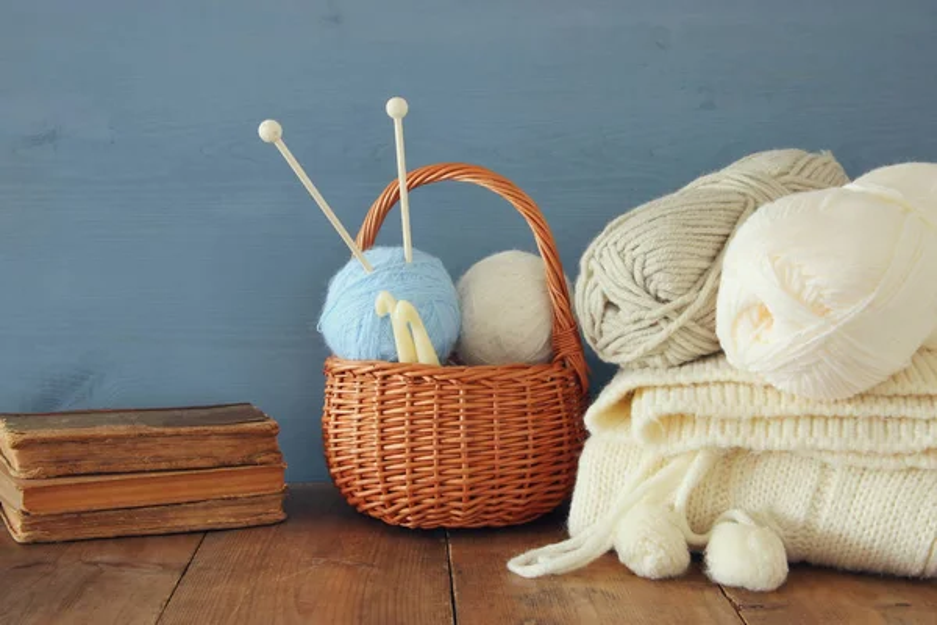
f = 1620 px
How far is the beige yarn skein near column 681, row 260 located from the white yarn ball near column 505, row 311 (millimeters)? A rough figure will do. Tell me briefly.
Roughly 148 mm.
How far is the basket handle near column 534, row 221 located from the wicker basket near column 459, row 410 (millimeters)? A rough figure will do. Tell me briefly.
Roughly 145 mm.
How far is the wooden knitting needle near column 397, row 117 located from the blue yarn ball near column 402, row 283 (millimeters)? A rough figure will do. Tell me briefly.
Roughly 113 mm.
